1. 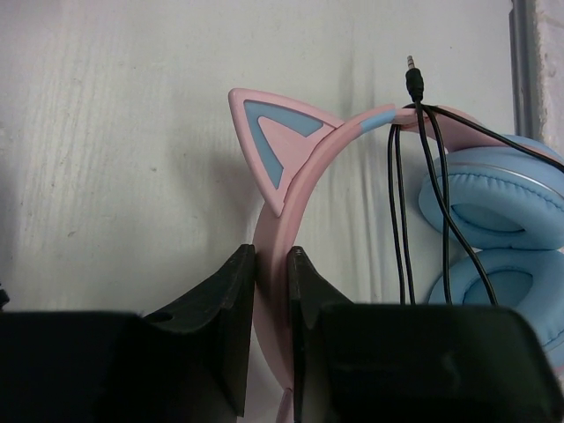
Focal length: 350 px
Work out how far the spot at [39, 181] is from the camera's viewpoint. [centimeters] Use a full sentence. The photo places the spot at [39, 181] at a depth of 13.7 centimetres.
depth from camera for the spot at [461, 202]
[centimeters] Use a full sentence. Along the camera's viewing axis, the spot at [461, 202] is 20.1 centimetres out.
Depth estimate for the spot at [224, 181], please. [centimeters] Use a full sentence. The camera depth at the spot at [224, 181] is 17.5 centimetres.
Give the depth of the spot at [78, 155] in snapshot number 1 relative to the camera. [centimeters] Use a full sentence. From where the picture was taken, the spot at [78, 155] in snapshot number 1 is about 14.5 centimetres away.
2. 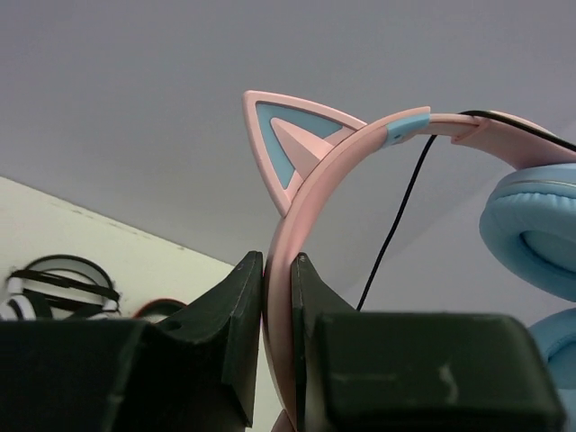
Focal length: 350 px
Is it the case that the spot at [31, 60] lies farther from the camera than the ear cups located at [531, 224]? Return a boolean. true
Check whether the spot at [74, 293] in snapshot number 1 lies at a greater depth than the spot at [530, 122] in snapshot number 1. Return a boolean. false
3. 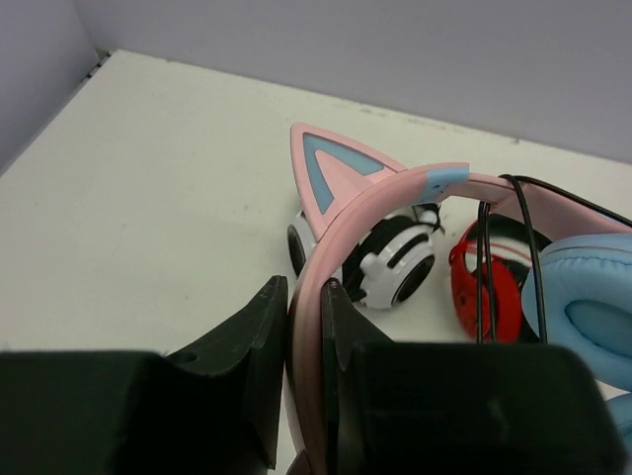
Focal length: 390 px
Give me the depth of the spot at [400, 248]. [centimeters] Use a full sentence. The camera is separated from the spot at [400, 248] by 34.6 centimetres.
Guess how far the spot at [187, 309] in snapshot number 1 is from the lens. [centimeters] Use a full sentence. The camera depth at the spot at [187, 309] in snapshot number 1 is 8.0 centimetres.
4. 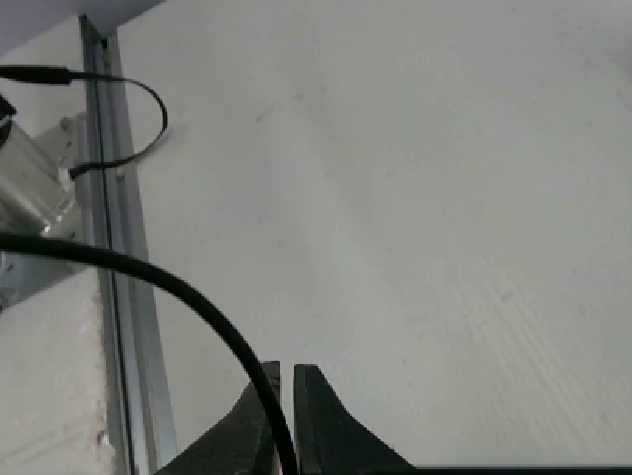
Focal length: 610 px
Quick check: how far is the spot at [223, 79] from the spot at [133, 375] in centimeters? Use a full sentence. The segment joining the spot at [223, 79] and the spot at [133, 375] has a length of 28.0 centimetres.
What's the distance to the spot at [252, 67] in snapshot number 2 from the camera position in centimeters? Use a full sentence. The distance between the lens and the spot at [252, 67] in snapshot number 2 is 58.1 centimetres.
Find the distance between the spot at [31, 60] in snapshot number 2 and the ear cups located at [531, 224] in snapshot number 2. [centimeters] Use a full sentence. A string stretched from the spot at [31, 60] in snapshot number 2 to the ear cups located at [531, 224] in snapshot number 2 would measure 66.8 centimetres.
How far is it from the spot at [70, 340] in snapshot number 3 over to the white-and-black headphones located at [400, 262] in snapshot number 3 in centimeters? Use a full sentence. Going straight from the spot at [70, 340] in snapshot number 3 to the white-and-black headphones located at [400, 262] in snapshot number 3 covers 32.6 centimetres.
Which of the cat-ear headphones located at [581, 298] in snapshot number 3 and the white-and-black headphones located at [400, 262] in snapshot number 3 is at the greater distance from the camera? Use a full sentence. When the cat-ear headphones located at [581, 298] in snapshot number 3 and the white-and-black headphones located at [400, 262] in snapshot number 3 are compared by camera distance, the farther is the white-and-black headphones.
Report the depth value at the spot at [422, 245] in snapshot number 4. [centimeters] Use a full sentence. The depth of the spot at [422, 245] in snapshot number 4 is 37.4 centimetres.
